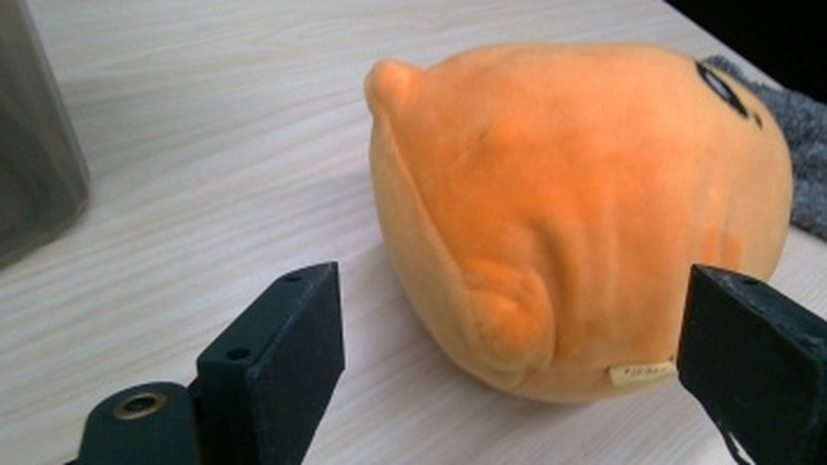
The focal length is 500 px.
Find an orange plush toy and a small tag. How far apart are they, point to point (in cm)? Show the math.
Orange plush toy: at (582, 167), depth ≈ 13.4 cm
Small tag: at (628, 375), depth ≈ 14.2 cm
Difference across the image ≈ 5.9 cm
Depth difference = 14.2 - 13.4 = 0.8 cm
Straight-line distance = √(difference across the image² + depth difference²) = √(5.9² + 0.8²) = 6.0 cm
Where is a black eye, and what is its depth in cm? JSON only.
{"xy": [712, 79], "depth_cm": 15.6}
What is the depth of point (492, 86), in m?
0.146
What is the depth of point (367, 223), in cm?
22.5
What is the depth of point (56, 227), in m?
0.188
